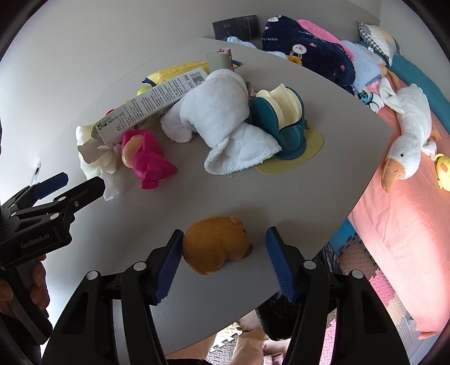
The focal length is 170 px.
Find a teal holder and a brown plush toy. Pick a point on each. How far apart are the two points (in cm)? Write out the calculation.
Teal holder: at (289, 137), depth ≈ 14.0 cm
Brown plush toy: at (214, 240), depth ≈ 10.3 cm
Offset in the image plane ≈ 9.9 cm
Depth offset = 14.0 - 10.3 = 3.7 cm
Total distance = √(offset in the image plane² + depth offset²) = √(9.9² + 3.7²) = 10.6 cm
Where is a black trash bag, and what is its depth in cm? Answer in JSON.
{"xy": [277, 314], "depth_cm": 61.1}
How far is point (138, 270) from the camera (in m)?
0.067
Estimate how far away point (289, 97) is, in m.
0.121
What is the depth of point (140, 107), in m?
0.146
